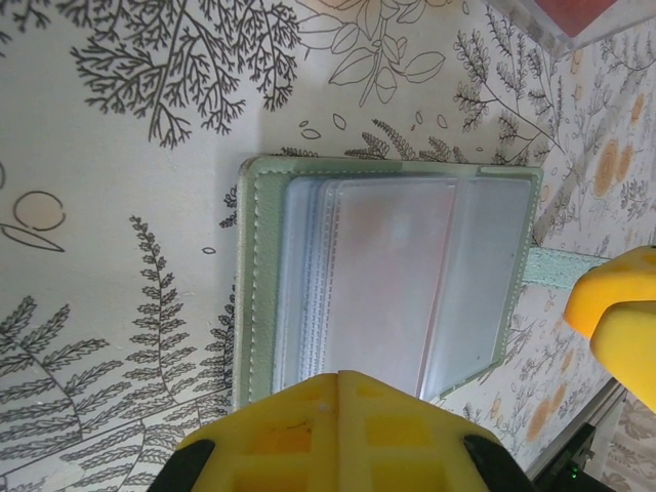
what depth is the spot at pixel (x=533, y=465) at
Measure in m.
0.355
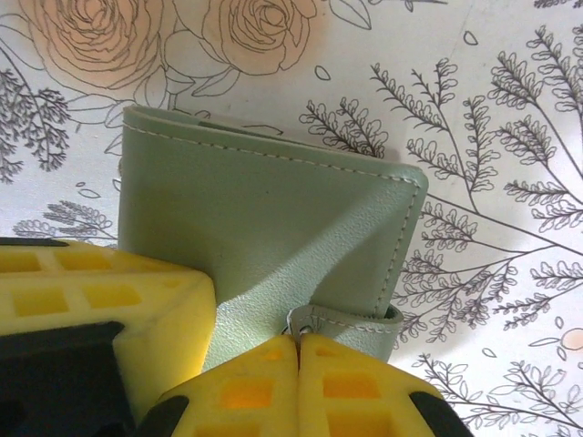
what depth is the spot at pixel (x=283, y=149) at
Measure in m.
0.081
